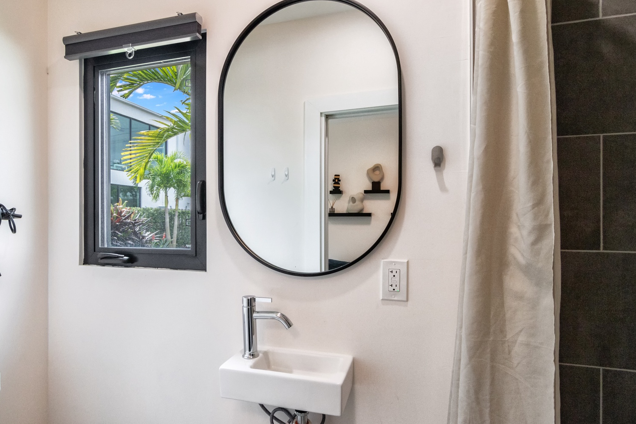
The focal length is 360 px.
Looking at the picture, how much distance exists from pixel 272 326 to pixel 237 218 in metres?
0.38

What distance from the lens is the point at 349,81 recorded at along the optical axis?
1137 millimetres

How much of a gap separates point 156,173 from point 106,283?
1.53 feet

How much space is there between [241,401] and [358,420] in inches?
15.6

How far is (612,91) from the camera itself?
975 mm

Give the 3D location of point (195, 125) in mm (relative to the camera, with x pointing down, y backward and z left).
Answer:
(-313, -1312, 443)

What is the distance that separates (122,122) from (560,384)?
5.62 feet

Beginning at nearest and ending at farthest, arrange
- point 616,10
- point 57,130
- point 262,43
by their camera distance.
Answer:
point 616,10 < point 262,43 < point 57,130

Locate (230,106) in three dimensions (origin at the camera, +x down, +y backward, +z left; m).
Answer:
(-0.37, -1.26, 0.30)

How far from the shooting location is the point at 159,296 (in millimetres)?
1328

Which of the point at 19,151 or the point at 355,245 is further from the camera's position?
the point at 19,151

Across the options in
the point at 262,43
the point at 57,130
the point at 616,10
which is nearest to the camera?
the point at 616,10

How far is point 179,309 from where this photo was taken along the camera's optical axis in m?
1.30

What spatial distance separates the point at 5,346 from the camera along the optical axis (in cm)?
130

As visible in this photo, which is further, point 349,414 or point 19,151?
point 19,151

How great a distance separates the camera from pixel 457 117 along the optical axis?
105 cm

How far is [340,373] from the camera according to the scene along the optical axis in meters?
1.04

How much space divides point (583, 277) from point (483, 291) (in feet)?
1.25

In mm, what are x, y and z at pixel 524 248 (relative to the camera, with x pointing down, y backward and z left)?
(80, -793, -446)

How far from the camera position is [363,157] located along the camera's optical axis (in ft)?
3.66

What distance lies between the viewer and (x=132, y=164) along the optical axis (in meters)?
1.43

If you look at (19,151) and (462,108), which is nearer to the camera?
(462,108)

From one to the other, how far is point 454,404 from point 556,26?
1.03m
